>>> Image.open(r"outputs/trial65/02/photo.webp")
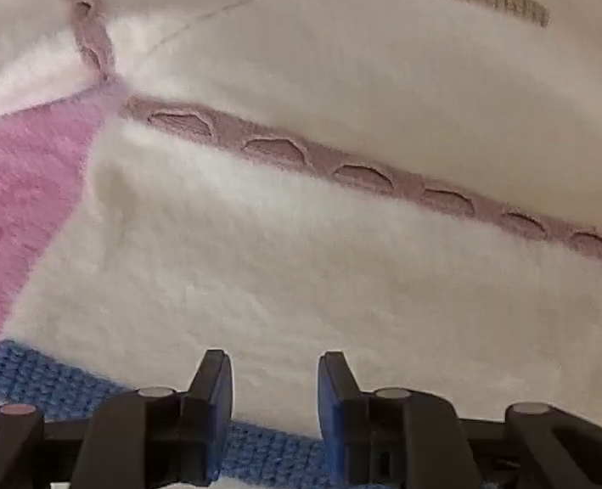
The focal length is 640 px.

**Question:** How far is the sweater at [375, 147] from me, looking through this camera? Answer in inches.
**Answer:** about 10 inches

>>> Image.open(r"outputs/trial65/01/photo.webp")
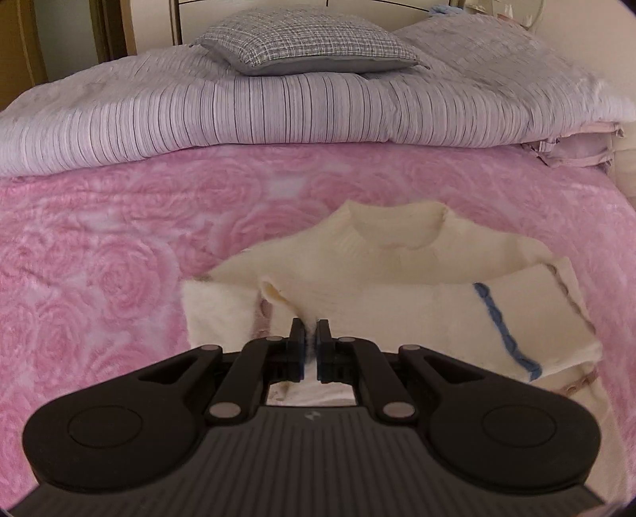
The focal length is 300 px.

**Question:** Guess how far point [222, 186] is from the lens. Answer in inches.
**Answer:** about 16 inches

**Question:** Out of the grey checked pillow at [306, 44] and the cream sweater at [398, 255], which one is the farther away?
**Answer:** the grey checked pillow

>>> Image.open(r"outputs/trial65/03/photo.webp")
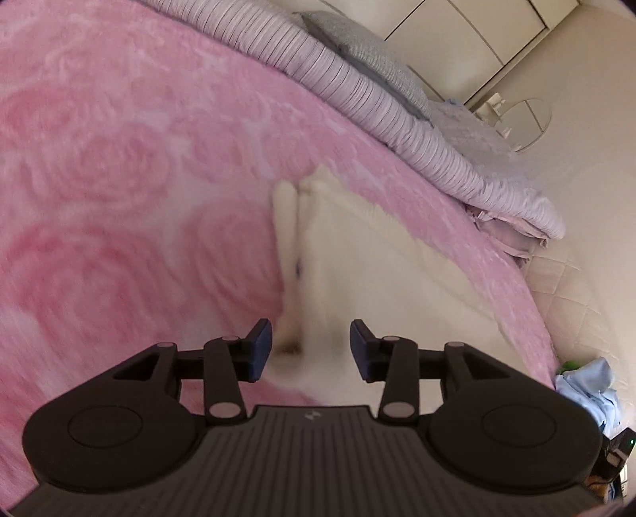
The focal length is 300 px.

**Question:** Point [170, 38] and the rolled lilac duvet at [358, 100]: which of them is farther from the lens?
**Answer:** the rolled lilac duvet at [358, 100]

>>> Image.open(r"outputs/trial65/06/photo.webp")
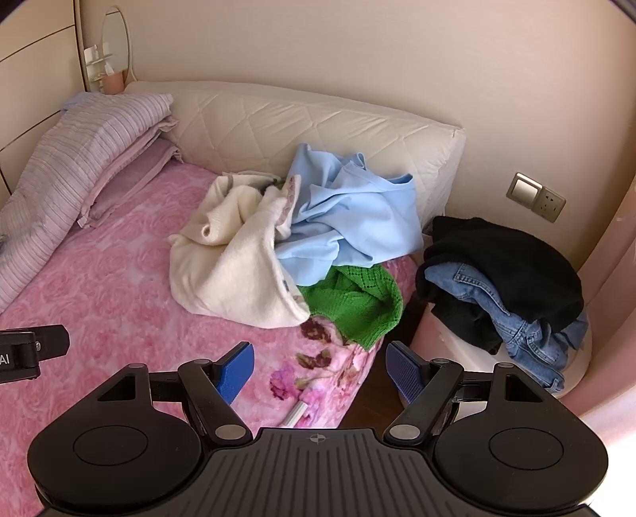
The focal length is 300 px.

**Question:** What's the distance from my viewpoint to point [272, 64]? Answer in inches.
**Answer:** about 30 inches

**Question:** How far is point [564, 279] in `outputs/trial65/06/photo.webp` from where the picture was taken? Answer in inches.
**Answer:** about 17 inches

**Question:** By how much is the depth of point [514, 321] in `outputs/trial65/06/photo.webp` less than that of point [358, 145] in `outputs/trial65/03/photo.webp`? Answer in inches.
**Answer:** 6 inches

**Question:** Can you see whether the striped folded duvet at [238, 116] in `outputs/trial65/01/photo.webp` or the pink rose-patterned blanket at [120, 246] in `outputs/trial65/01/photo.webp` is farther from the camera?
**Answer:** the striped folded duvet

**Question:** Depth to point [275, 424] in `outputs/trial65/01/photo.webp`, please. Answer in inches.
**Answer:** about 2 inches

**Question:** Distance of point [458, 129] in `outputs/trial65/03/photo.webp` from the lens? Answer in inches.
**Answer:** about 40 inches

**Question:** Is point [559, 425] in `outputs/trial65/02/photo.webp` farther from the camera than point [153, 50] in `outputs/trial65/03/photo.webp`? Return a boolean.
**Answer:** false

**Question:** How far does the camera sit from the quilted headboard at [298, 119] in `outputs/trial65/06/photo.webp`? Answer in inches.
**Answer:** about 27 inches

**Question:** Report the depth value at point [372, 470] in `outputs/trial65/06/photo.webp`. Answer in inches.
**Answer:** about 2 inches

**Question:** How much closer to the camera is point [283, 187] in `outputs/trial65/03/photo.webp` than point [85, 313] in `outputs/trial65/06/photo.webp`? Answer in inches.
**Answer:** 10 inches

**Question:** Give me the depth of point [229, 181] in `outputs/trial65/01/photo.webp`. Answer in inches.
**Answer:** about 16 inches

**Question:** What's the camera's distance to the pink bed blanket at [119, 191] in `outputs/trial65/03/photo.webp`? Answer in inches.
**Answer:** about 7 inches

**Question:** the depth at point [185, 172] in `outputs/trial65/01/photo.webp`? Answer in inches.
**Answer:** about 16 inches

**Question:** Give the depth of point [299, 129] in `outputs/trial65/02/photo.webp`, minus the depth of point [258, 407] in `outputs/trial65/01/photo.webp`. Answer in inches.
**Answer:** 8 inches

